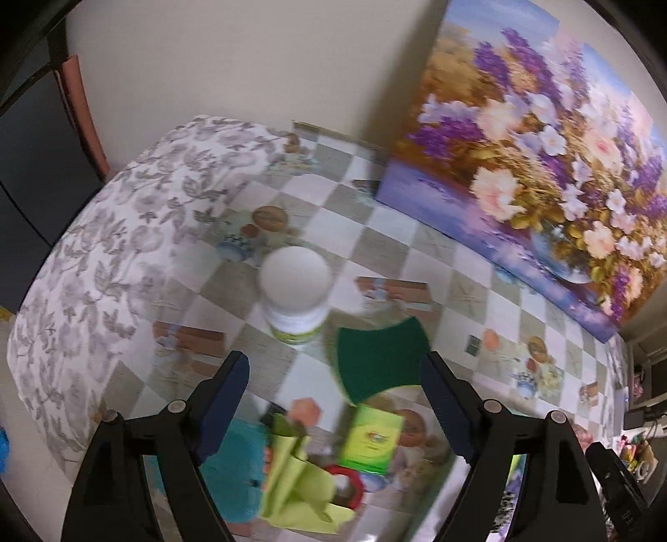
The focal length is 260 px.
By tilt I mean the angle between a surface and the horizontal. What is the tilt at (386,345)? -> 2 deg.
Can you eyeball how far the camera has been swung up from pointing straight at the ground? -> 30 deg.
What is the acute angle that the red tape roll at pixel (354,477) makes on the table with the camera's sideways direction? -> 64 deg.
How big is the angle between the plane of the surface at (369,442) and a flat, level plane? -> 3 deg.
